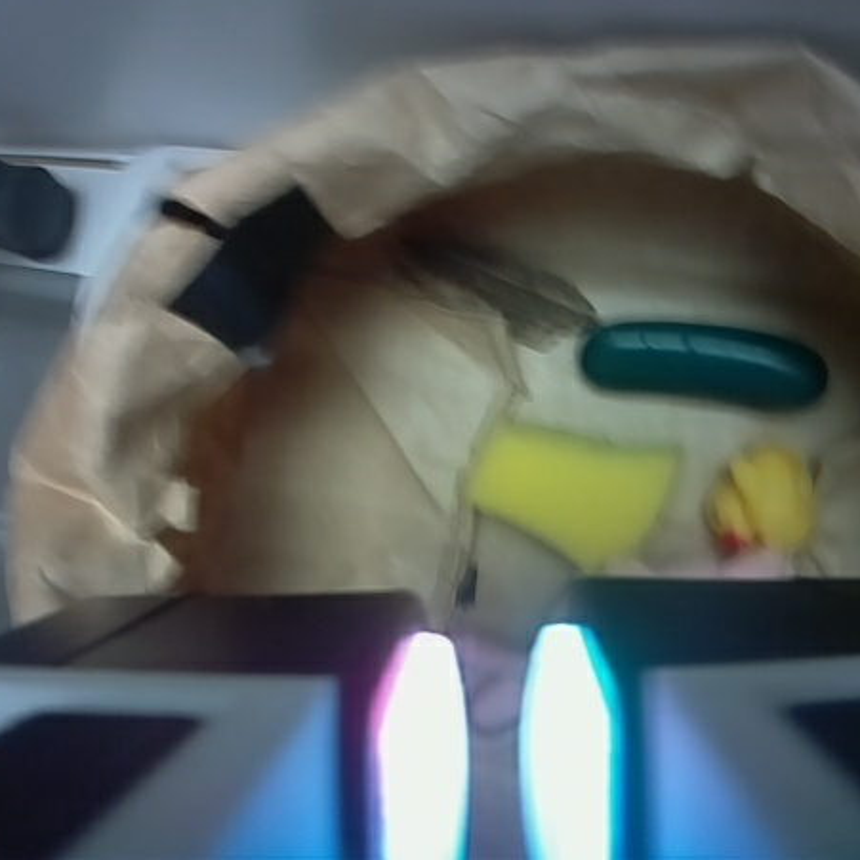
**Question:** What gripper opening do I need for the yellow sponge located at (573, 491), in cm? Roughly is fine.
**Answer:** It's about 4 cm across.

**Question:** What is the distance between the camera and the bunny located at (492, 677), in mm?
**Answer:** I'd say 214 mm.

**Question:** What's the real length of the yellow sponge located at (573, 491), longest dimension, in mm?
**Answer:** Roughly 63 mm at its longest.

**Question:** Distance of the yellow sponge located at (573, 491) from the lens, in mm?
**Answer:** 210 mm.

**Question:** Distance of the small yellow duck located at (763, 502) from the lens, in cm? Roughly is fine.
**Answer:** Depth: 18 cm.

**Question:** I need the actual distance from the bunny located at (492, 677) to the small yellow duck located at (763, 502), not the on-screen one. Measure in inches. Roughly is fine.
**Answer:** Estimated: 4 in.

